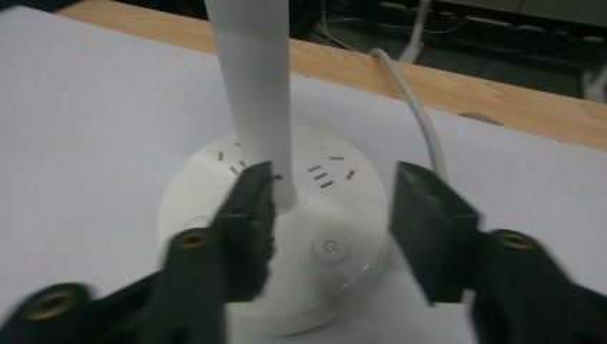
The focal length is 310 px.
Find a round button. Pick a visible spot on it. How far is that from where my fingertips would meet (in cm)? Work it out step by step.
Where the fingertips would meet: at (327, 190), depth: about 11.2 cm
Round button: at (329, 245), depth: about 13.8 cm
Ahead = object depth - fingertip depth = 13.8 - 11.2 = 2.6 cm
Right of the fingertips: about 0.3 cm
Down from the fingertips: about 2.6 cm
Distance = sqrt(ahead^2 + right^2 + down^2) = sqrt(2.6^2 + 0.3^2 + 2.6^2) = 3.7 cm
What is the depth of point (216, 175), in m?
0.17
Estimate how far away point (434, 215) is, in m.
0.07
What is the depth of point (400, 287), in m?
0.16
